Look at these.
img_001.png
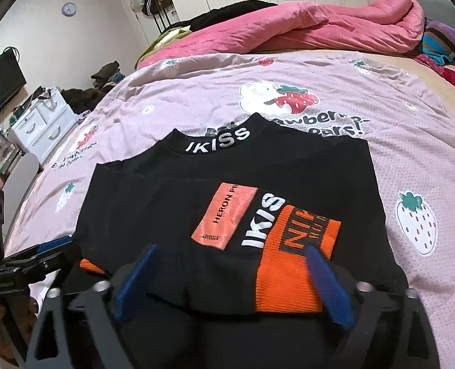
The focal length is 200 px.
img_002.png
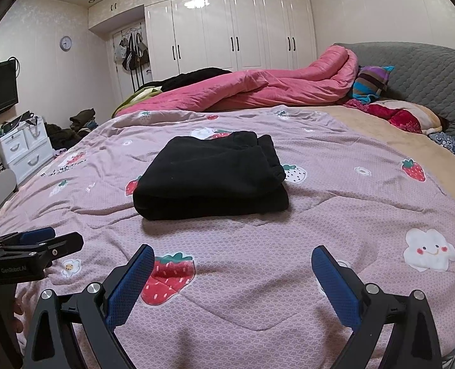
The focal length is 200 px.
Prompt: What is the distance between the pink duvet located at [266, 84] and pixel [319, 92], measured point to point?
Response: approx. 12.9 inches

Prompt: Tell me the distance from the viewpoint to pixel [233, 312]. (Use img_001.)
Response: approx. 4.5 inches

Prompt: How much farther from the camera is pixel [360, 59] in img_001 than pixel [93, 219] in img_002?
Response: 4.2 inches

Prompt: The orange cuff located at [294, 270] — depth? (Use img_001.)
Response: approx. 4.8 inches

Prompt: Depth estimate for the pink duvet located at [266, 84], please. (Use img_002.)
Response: approx. 39.5 inches

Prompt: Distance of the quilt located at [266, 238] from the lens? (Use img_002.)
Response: approx. 7.8 inches

